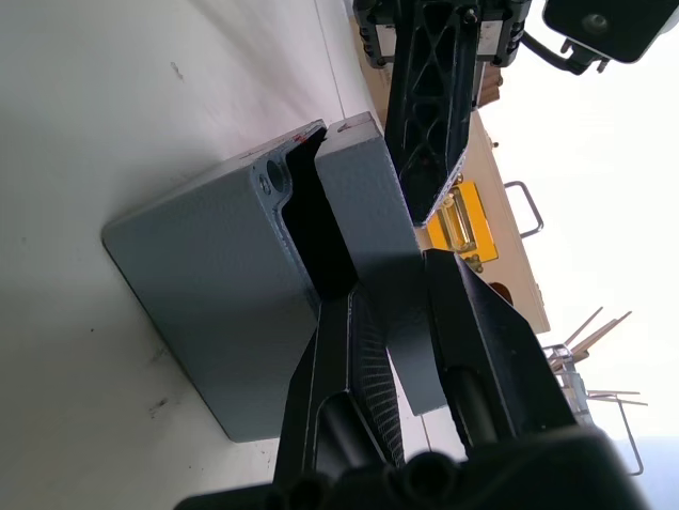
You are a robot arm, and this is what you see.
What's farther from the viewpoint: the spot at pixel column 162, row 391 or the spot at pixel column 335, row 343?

The spot at pixel column 162, row 391 sits farther back.

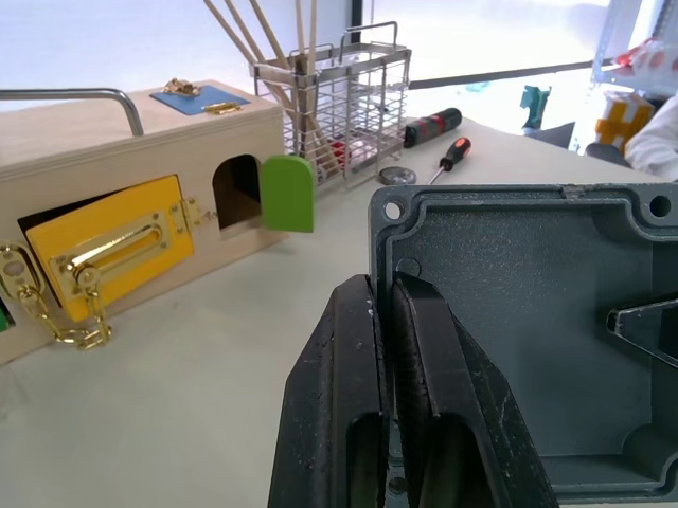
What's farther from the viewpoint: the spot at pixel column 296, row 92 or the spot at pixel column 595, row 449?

The spot at pixel column 296, row 92 sits farther back.

